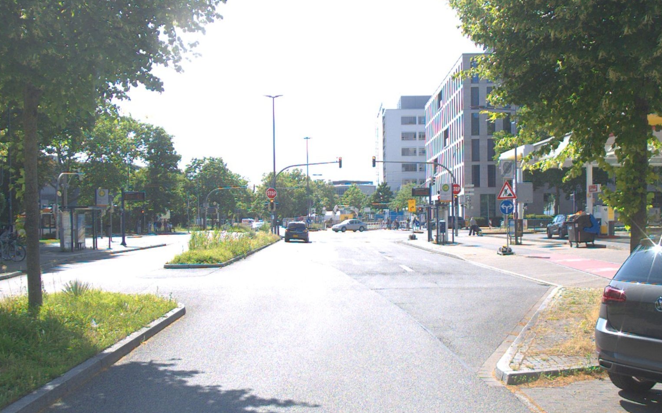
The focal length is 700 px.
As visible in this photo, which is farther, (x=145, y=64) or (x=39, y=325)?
(x=145, y=64)

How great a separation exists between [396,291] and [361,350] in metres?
7.53

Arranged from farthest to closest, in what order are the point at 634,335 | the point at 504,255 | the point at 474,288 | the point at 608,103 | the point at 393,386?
the point at 504,255, the point at 474,288, the point at 608,103, the point at 393,386, the point at 634,335

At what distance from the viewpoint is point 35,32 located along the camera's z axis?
7.46 metres

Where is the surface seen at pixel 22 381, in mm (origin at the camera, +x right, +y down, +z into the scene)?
(-2500, 1354, 5709)

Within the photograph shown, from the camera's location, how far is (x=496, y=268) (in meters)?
23.5

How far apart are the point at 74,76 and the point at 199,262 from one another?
14954 millimetres

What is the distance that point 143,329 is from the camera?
29.9 ft

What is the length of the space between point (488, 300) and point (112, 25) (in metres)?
8.70

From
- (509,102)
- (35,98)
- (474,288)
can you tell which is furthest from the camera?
(474,288)

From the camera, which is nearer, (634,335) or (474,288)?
(634,335)

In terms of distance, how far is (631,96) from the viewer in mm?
8729

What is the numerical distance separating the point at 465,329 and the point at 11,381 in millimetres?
6266

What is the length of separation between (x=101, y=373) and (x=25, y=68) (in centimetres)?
342

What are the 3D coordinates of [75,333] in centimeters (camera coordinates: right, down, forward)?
(-293, 139, 809)

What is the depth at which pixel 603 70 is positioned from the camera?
8.77 metres

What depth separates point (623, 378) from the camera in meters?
6.26

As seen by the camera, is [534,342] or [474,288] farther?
[474,288]

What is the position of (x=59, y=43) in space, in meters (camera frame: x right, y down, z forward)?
(-3.25, -1.86, 8.48)

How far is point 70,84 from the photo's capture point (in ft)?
31.0

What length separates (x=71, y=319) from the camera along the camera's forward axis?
8.41 meters

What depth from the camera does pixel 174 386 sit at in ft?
21.2

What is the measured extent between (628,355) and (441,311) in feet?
21.5
